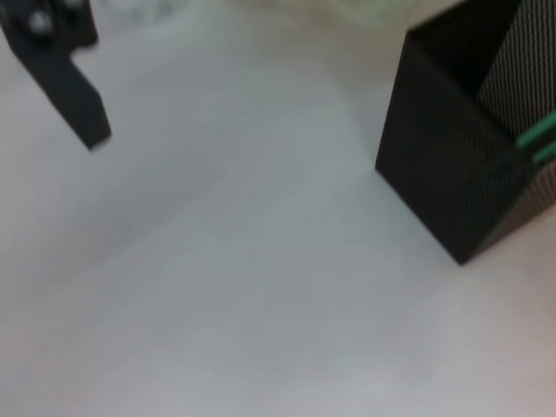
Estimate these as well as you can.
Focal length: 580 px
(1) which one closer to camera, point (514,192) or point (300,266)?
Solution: Point (514,192) is the nearer one.
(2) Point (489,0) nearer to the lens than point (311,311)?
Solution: yep
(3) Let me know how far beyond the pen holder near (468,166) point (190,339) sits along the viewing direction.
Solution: 5.4 centimeters farther.
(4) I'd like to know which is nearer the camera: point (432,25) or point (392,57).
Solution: Point (432,25), I think.
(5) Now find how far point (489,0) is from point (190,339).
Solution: ~19.9 centimeters
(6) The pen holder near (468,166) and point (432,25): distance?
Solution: The distance is about 5.6 centimeters.
